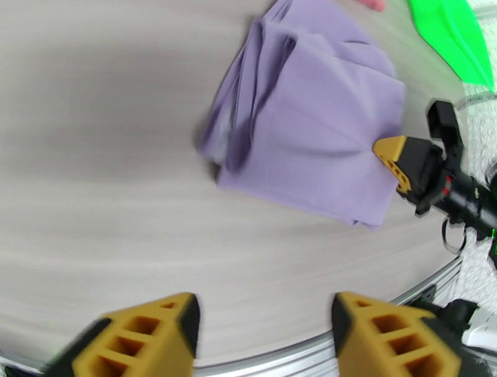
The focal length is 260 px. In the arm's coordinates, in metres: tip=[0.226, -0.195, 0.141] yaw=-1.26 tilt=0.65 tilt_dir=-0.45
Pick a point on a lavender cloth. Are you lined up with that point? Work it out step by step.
Lavender cloth: pixel (309, 93)
Going straight down, the gripper lands at: (183, 237)
Error right in the picture ≈ 0.120 m
Error up in the picture ≈ 0.136 m
Picture right, in the arm's axes = (cos(yaw), sin(yaw)) = (cos(-1.26), sin(-1.26)) = (0.306, -0.952)
Picture up, in the arm's axes = (-sin(yaw), cos(yaw)) = (0.952, 0.306)
Move = error right · picture right + error up · picture up = 0.120 · (0.306, -0.952) + 0.136 · (0.952, 0.306) = (0.166, -0.073) m
Target = tip + move = (0.226, -0.195) + (0.166, -0.073) = (0.392, -0.268) m
Length of the move = √(0.166² + (-0.073)²) = 0.181 m
Lined up (within 0.02 m)? 0.181 ≥ 0.02, so no
